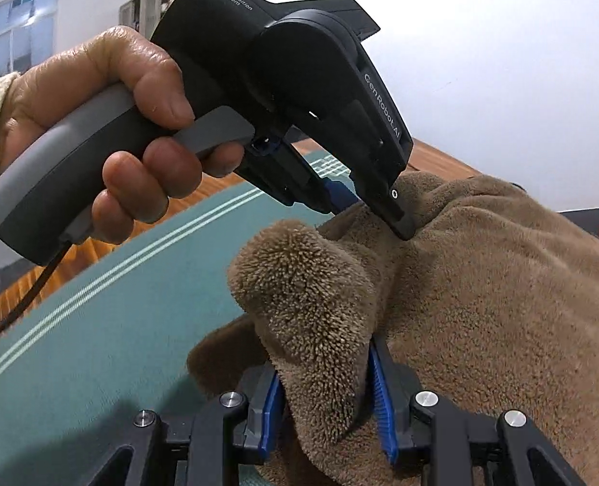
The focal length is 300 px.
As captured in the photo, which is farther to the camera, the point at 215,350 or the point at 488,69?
the point at 488,69

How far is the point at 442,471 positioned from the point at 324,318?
0.055 meters

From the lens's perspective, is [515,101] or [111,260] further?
[515,101]

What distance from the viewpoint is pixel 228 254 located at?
0.264 metres

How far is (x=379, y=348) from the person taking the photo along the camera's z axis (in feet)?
0.315

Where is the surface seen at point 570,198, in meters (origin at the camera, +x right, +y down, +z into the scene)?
(1.610, -0.316, 1.224)

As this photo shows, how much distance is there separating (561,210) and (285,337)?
2.014 meters

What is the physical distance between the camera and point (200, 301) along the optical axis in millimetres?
219

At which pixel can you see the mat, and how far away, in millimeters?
[98,337], 180 millimeters

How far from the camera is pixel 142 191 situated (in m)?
0.084

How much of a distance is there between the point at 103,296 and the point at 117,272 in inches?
1.14

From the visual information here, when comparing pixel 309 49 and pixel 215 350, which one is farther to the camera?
pixel 215 350

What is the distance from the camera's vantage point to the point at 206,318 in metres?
0.207

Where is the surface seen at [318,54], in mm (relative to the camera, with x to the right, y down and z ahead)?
(4, -57, 76)

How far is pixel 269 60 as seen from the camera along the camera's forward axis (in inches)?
3.03

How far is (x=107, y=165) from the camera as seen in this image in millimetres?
75

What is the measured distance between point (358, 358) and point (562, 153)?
192.3 centimetres

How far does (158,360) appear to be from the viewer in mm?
174
